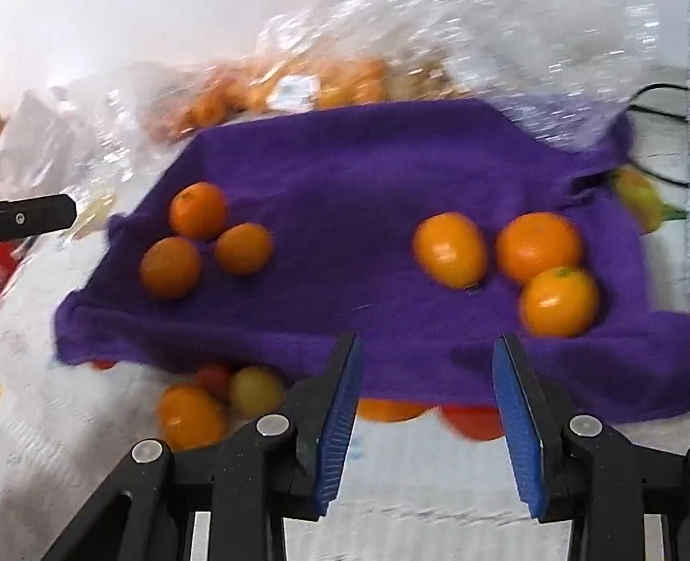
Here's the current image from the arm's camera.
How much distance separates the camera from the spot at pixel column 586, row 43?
The depth is 8.6 inches.

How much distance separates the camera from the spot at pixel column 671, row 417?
The depth is 5.3 inches.

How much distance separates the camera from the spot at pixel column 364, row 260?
The depth is 9.7 inches.

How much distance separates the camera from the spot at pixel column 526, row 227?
The depth is 7.6 inches.

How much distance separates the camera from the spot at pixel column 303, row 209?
The depth is 11.6 inches.

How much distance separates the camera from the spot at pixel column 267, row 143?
The depth is 13.4 inches.

